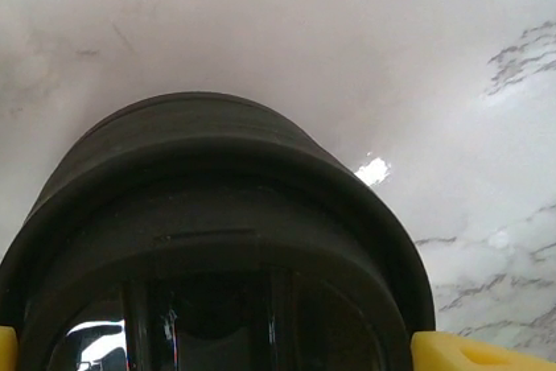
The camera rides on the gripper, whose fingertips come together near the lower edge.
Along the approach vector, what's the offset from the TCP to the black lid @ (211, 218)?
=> Around 0.6 centimetres.
